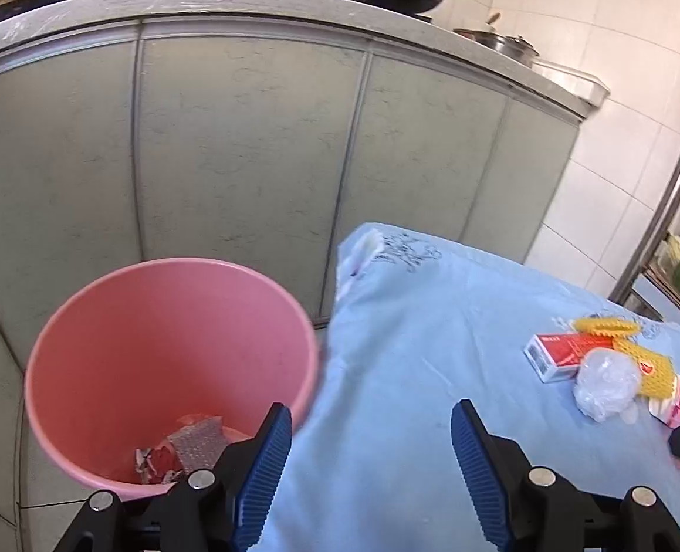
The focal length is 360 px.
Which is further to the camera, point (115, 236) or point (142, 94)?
point (115, 236)

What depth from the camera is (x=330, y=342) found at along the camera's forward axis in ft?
0.86

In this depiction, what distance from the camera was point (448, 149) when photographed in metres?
0.77

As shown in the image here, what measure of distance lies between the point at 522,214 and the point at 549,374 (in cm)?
89.3

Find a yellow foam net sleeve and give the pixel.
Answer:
(646, 369)

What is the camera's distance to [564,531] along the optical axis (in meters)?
0.05

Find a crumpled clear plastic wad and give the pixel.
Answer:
(605, 383)

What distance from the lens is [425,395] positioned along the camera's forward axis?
24.1 centimetres

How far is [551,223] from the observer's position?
3.460 ft

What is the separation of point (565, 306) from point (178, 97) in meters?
0.62

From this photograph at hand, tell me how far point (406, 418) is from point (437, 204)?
0.71 m

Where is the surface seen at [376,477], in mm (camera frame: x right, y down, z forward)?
(19, 114, 182)

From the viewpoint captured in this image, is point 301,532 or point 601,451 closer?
point 301,532

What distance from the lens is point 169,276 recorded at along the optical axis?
307mm

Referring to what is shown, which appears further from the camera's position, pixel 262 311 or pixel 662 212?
pixel 662 212

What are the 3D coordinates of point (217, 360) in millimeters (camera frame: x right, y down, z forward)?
(-128, 84, 353)

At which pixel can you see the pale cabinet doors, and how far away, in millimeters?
[235, 155], 586 millimeters

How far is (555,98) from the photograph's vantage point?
0.77m

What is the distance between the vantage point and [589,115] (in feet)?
2.79

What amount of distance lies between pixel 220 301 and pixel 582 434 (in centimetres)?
33.6
